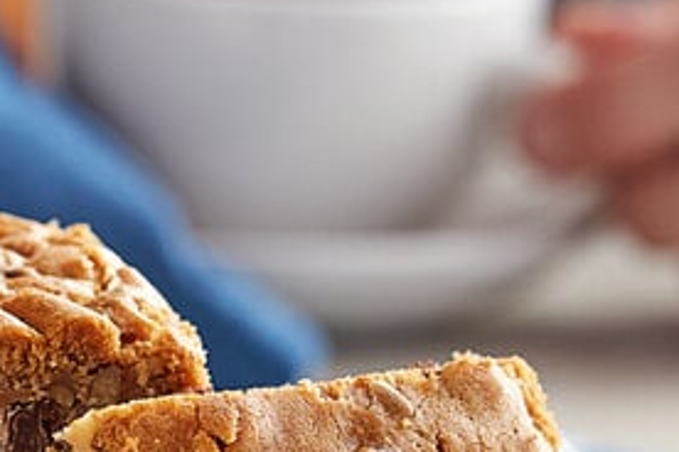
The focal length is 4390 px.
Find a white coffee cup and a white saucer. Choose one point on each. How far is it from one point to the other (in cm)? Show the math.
White coffee cup: pixel (293, 52), depth: about 86.4 cm
White saucer: pixel (404, 264), depth: about 86.0 cm
Gap across the image: about 4.7 cm
Depth gap = 86.4 - 86.0 = 0.4 cm
Distance = sqrt(gap across the image^2 + depth gap^2) = sqrt(4.7^2 + 0.4^2) = 4.7 cm
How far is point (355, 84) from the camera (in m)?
0.870
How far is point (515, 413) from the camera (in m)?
0.533
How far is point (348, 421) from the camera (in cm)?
52.0
